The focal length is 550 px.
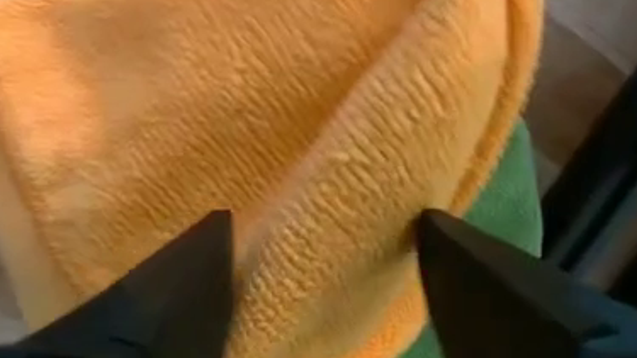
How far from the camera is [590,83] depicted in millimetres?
223

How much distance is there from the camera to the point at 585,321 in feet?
0.221

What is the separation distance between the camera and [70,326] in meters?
0.062

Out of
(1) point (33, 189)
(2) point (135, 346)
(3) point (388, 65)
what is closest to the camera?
(2) point (135, 346)

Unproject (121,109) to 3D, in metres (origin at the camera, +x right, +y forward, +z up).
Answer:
(-0.044, 0.121, 0.016)

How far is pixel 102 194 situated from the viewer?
12.1cm

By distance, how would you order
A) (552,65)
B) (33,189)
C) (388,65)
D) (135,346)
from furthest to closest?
(552,65)
(33,189)
(388,65)
(135,346)

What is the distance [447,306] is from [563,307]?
27 mm

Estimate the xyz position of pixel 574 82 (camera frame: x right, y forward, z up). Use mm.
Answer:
(100, 221, 38)

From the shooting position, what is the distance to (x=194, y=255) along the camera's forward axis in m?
0.082

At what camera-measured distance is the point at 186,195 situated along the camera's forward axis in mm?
119

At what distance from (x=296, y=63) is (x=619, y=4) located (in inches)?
6.53

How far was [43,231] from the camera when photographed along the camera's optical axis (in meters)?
0.125

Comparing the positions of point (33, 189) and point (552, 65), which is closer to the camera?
point (33, 189)

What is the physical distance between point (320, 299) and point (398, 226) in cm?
2.1

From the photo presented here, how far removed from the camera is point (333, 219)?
0.104 metres

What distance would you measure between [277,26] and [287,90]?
1.3 centimetres

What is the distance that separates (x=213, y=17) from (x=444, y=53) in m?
0.047

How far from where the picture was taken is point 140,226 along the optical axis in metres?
0.122

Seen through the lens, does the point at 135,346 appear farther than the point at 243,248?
No

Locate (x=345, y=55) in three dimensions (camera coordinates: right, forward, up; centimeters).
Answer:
(0.5, 10.8, 2.5)

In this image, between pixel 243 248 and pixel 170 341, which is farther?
pixel 243 248

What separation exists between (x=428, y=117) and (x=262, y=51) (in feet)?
0.116
